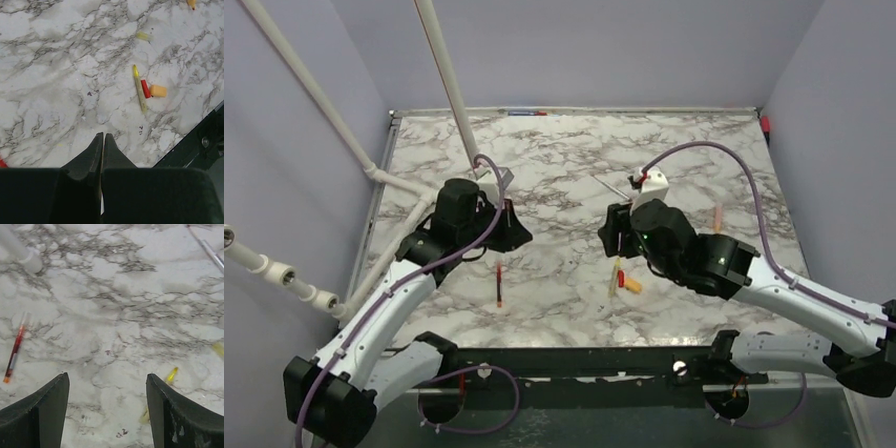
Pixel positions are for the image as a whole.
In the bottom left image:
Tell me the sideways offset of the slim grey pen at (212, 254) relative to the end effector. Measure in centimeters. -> From here, 17.4 centimeters to the right.
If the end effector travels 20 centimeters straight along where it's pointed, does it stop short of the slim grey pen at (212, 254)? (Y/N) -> Y
